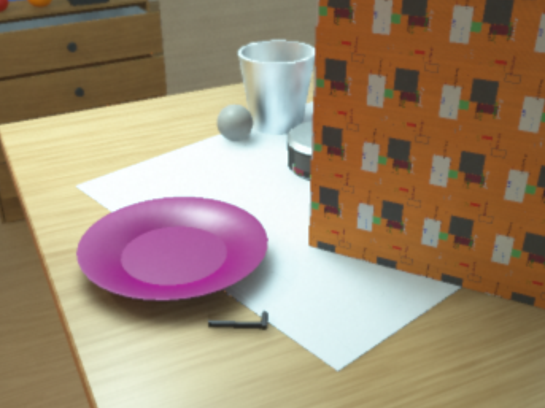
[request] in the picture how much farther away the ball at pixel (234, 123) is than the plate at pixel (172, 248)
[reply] ~17.0 centimetres
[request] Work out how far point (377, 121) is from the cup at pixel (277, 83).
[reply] ~25.8 centimetres
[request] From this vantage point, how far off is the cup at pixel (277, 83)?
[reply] ~72.6 centimetres
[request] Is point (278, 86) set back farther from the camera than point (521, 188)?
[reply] Yes
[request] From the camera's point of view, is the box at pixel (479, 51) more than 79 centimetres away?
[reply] No
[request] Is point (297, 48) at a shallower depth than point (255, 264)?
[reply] No
